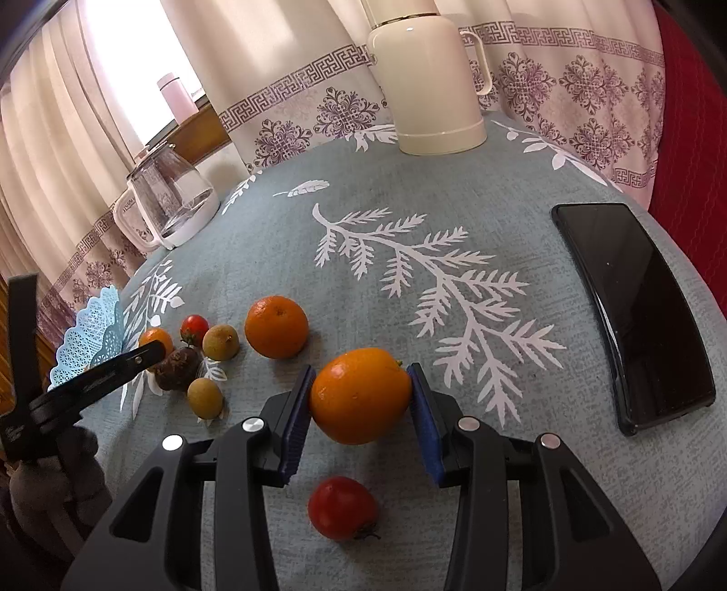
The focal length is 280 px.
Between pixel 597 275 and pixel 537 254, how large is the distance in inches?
1.75

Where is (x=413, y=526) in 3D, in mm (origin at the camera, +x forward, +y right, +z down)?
(84, 21, 92)

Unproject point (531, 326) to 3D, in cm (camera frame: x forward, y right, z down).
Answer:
(12.6, 8.8, 1.4)

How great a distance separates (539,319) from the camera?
0.413 feet

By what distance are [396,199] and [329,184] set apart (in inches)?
4.72

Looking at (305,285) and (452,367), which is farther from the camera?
(305,285)

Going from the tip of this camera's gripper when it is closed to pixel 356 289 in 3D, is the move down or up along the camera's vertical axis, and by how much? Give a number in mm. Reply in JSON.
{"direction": "up", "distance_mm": 43}

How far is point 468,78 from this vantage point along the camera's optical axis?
238 mm

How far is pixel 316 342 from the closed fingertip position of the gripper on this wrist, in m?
0.051

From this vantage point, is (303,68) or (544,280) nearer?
(544,280)

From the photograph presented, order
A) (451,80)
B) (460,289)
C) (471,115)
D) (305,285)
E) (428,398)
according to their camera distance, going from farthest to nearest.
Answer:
(471,115)
(451,80)
(305,285)
(460,289)
(428,398)

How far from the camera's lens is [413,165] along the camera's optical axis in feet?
0.964

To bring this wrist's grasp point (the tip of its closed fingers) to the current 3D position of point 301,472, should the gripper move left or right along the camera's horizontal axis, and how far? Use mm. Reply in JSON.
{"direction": "left", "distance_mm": 30}

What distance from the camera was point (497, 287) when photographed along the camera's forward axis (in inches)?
5.87

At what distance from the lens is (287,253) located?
0.256 m

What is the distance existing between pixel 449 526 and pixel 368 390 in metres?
0.068

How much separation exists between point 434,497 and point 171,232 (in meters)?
0.565

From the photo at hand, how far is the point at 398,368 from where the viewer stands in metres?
0.103

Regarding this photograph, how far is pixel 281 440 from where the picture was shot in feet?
0.228

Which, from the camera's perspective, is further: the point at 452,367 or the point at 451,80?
the point at 451,80

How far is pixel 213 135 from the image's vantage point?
52.5 cm

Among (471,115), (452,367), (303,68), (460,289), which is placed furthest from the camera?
(303,68)

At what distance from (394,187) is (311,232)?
95mm

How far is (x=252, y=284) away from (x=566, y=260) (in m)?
0.251

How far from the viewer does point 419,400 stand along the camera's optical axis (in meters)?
0.091

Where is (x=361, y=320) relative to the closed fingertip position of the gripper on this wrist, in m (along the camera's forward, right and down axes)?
(0.039, -0.001, -0.024)

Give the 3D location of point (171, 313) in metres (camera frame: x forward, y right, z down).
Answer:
(0.275, -0.223, 0.017)
